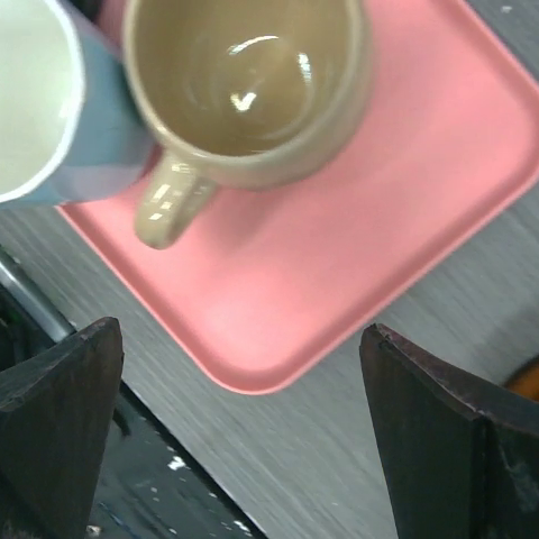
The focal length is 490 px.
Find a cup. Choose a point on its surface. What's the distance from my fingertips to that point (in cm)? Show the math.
Where the fingertips would meet: pixel (240, 334), depth ≈ 14.9 cm
Cup: pixel (250, 70), depth ≈ 24.8 cm
Forward = object depth − fingertip depth = 24.8 − 14.9 = 9.9 cm
Right of the fingertips ≈ 0.3 cm
Down from the fingertips ≈ -12.3 cm
Total distance = √(forward² + right² + down²) = √(9.9² + 0.3² + (-12.3)²) = 15.8 cm
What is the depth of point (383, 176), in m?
0.255
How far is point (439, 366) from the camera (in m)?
0.105
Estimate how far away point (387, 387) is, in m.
0.122
